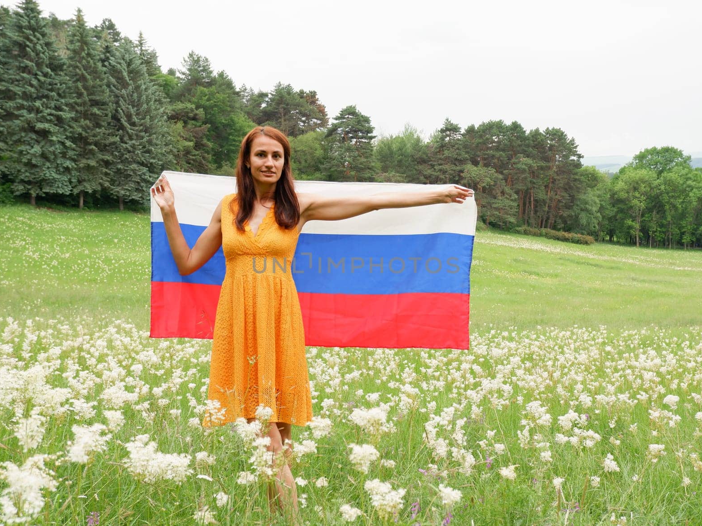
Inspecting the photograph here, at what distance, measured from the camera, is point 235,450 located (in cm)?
410

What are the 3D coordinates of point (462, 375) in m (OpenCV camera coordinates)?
(1.47, 1.49, 7.01)

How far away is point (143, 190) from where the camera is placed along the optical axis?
153 ft

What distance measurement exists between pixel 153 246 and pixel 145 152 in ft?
150

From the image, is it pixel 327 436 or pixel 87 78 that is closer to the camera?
pixel 327 436

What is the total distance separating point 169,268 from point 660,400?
585 centimetres

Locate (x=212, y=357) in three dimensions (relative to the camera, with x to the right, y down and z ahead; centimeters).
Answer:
(-98, 66, 375)

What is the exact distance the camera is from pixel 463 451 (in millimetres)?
3478

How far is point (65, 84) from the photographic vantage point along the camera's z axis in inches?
1701

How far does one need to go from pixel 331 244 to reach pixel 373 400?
2.37 metres

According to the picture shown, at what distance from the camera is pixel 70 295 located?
15686 mm

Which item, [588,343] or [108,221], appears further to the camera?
[108,221]

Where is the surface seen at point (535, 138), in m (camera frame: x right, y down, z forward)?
(25.76, -17.50, 74.02)

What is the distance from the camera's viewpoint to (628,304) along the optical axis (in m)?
20.6

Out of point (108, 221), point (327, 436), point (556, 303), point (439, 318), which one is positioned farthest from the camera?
point (108, 221)

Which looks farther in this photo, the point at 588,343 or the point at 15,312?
the point at 15,312

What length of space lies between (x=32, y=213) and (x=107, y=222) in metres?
4.91

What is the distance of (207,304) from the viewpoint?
571cm

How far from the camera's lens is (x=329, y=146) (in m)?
66.3

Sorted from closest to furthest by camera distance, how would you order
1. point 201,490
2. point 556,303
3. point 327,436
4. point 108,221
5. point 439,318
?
point 201,490, point 327,436, point 439,318, point 556,303, point 108,221

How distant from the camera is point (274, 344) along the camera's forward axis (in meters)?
3.70

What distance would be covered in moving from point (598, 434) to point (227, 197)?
419 centimetres

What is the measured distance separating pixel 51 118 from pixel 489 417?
45.9 metres
